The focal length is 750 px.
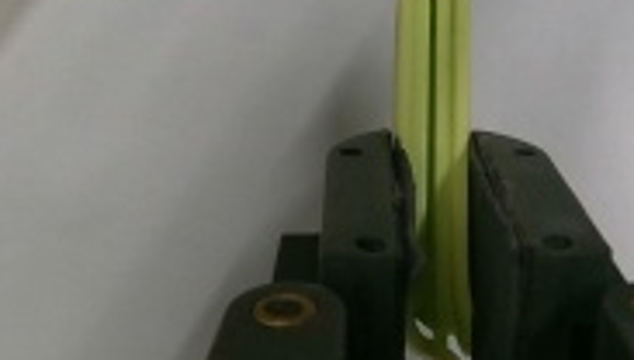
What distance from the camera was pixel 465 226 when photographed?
0.309 ft

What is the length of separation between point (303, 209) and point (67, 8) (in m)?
0.066

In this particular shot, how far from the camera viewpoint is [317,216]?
14.0 cm

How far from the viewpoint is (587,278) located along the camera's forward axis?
0.248 feet

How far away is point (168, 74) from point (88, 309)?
0.157 ft

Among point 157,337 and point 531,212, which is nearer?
point 531,212

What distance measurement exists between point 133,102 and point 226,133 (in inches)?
0.80

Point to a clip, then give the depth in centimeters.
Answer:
(438, 112), 9.4 centimeters

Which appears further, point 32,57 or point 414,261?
point 32,57

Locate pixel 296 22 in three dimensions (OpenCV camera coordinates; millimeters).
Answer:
(-4, -31, 152)

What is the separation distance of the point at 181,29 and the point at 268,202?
4.1 cm

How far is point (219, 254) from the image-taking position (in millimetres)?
141

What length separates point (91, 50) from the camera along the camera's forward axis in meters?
0.156

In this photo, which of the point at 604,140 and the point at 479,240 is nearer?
the point at 479,240

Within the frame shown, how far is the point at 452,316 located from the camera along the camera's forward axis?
9.2 centimetres

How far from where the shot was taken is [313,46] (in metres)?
0.150

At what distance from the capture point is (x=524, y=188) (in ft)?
0.289

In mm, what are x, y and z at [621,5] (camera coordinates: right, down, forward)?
(60, -34, 144)
